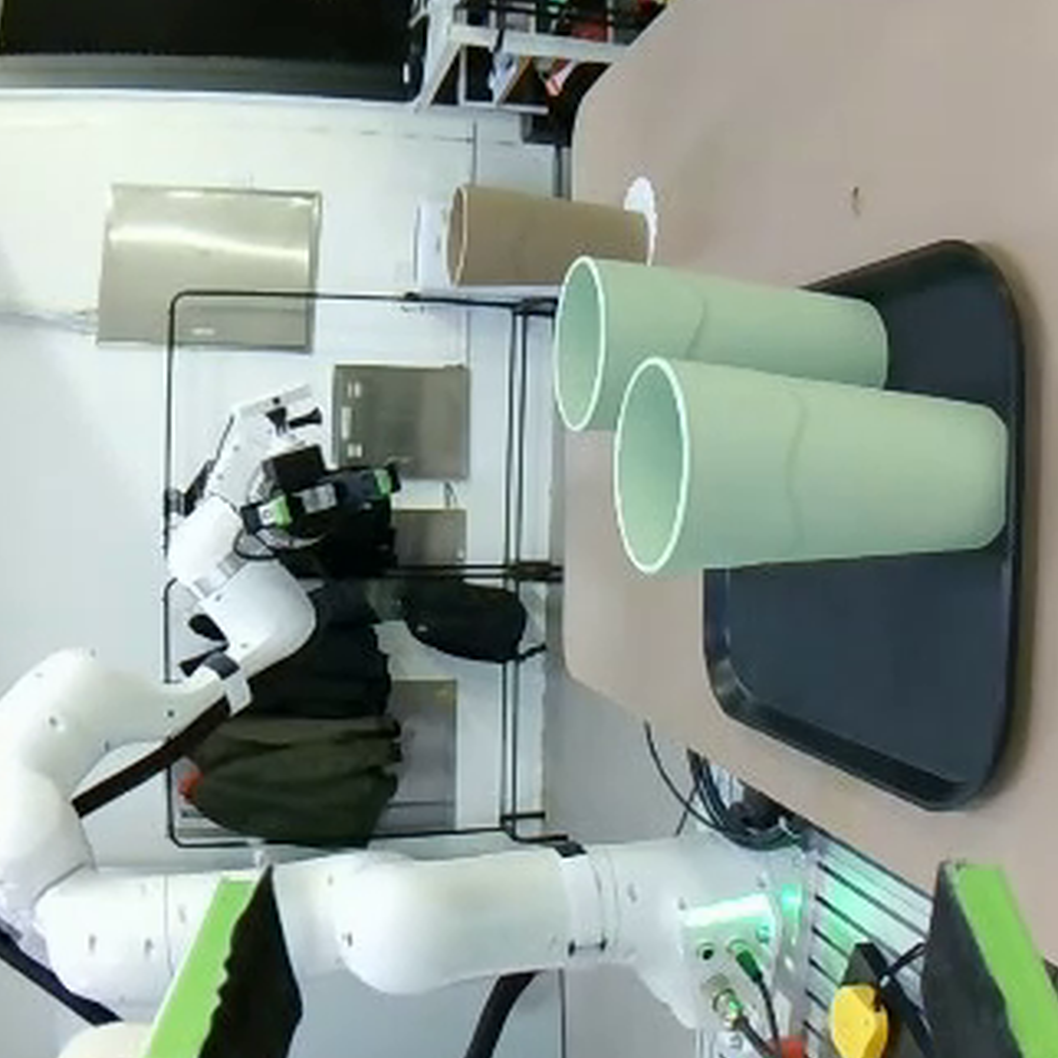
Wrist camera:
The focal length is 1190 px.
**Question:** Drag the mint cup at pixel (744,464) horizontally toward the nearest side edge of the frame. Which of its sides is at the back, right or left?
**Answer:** left

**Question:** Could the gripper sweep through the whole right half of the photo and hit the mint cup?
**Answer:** yes

